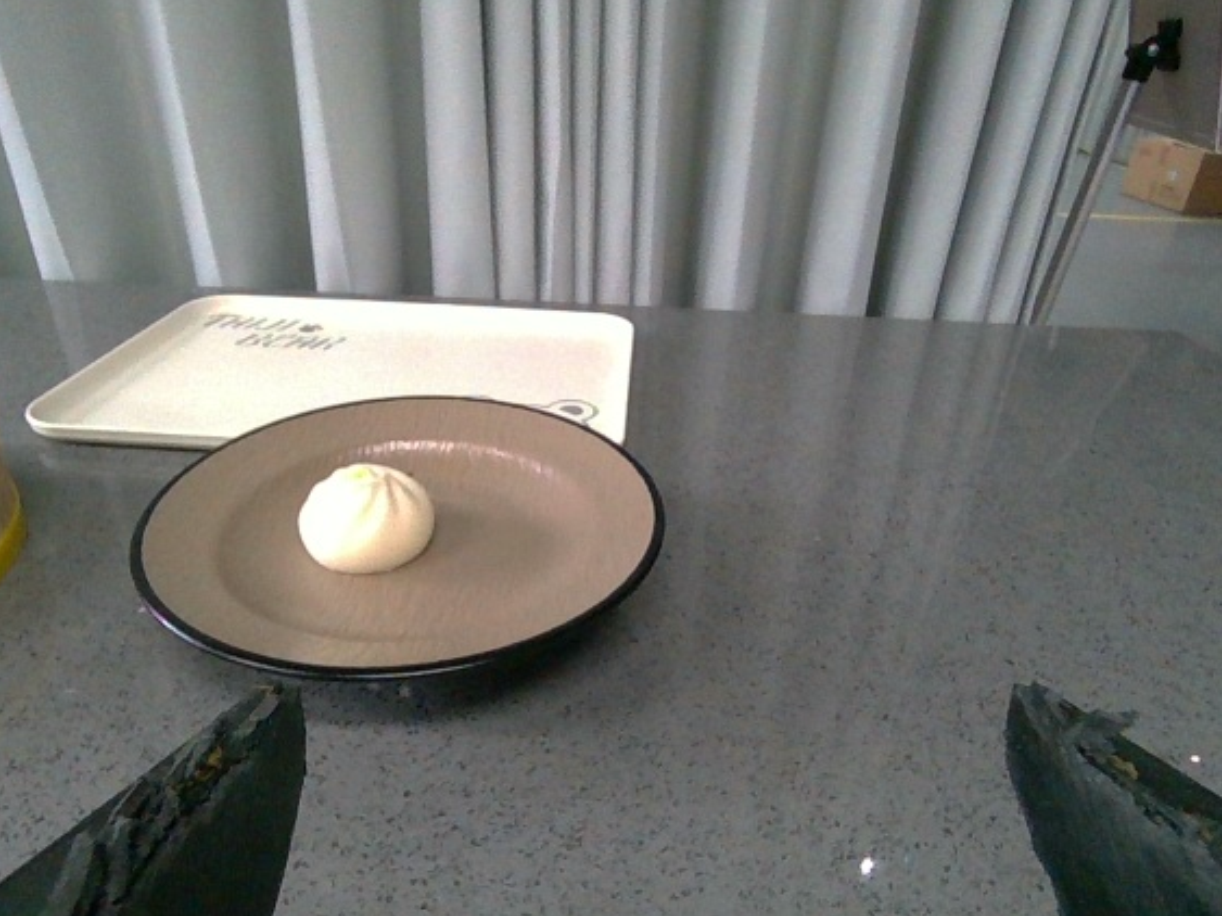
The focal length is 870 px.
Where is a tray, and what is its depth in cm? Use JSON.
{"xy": [231, 363], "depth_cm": 65.1}
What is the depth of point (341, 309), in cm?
74.9
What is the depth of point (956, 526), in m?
0.466
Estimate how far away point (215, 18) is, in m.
0.713
